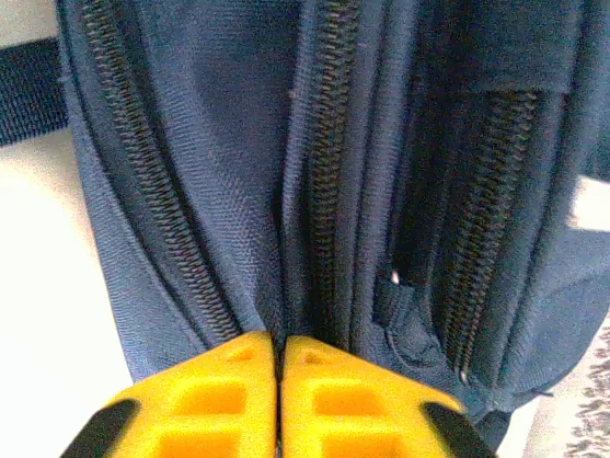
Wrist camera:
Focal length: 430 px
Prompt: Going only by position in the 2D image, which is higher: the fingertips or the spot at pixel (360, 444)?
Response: In the 2D image, the fingertips appear higher than the spot at pixel (360, 444).

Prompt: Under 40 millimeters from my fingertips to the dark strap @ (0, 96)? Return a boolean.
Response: false

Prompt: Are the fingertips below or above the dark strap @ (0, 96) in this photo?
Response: In the photo, the fingertips are below the dark strap @ (0, 96).

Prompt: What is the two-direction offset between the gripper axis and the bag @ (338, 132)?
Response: It's 1.2 centimeters to the right and 4.6 centimeters up in the gripper's frame.

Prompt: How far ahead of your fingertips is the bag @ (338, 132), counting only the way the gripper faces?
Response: Looks like 1.5 centimeters.

